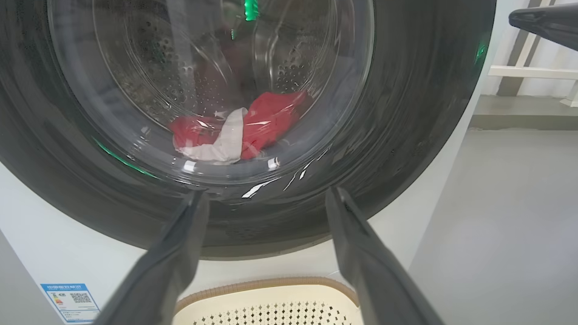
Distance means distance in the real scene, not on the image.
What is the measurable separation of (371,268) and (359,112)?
0.28 m

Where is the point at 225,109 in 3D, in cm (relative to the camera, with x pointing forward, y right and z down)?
(41.4, -8.9, -7.5)

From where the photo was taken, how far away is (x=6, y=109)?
0.26 m

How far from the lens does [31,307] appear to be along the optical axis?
0.53 meters

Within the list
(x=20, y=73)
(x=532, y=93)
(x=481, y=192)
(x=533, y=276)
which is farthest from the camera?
(x=532, y=93)

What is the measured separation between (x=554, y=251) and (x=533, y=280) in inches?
5.68

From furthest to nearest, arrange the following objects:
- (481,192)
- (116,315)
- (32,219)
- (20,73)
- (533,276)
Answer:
(481,192) → (533,276) → (32,219) → (20,73) → (116,315)

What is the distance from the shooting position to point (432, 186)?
1.351 feet

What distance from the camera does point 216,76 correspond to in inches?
15.27

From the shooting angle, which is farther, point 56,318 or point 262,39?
point 56,318

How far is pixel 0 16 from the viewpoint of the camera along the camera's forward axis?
0.749 ft

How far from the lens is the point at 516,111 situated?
1368 millimetres

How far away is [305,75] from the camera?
376mm

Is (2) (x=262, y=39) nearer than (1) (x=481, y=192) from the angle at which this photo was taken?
Yes

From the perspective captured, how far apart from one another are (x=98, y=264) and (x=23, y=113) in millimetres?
242

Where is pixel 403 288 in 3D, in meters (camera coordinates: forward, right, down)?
(0.064, 0.025, 0.027)

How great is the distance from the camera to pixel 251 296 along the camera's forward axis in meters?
0.45

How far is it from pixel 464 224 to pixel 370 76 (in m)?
0.67

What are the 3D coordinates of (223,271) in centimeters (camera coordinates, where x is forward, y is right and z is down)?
(44.9, -10.1, 16.8)

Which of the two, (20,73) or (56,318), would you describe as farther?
(56,318)

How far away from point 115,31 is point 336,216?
0.35 meters

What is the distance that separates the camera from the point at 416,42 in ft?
0.90

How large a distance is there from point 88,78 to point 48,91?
40 mm
